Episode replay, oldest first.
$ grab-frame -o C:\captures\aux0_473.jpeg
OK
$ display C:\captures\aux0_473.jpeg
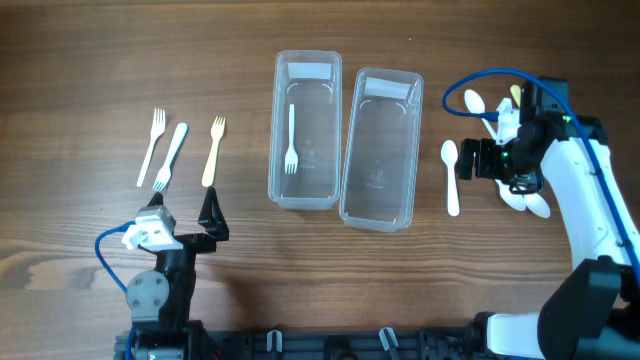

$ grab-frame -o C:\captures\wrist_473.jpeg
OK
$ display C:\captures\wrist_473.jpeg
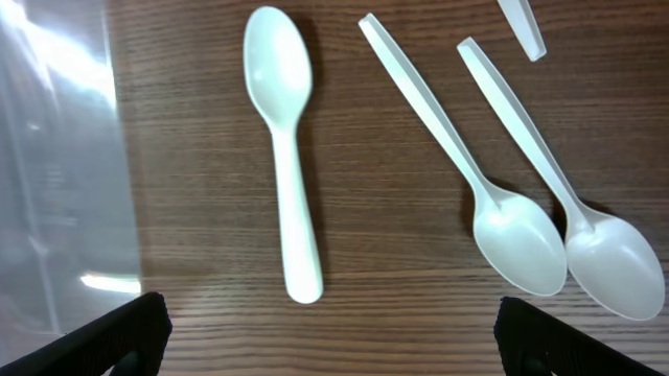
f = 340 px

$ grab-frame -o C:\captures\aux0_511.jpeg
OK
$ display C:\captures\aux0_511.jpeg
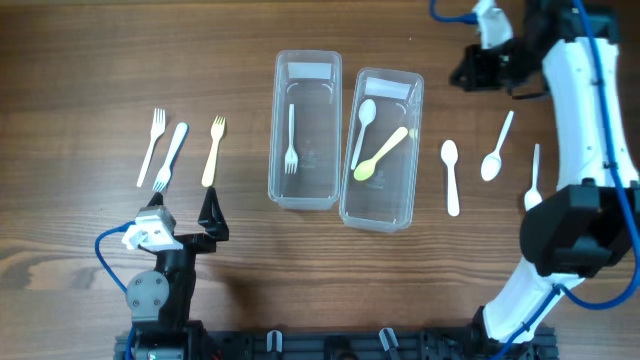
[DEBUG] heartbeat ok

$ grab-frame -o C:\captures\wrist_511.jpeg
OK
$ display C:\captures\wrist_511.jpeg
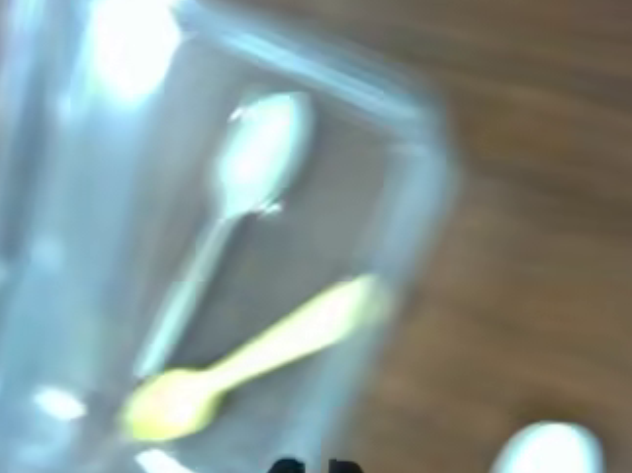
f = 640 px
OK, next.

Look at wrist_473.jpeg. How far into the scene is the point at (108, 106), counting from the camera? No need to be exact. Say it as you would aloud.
seven inches
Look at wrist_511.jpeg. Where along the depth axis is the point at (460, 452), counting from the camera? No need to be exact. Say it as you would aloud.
eleven inches
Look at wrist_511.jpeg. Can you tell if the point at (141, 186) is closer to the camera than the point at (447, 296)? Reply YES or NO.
NO
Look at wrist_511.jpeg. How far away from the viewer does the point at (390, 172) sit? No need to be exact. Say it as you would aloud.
eleven inches
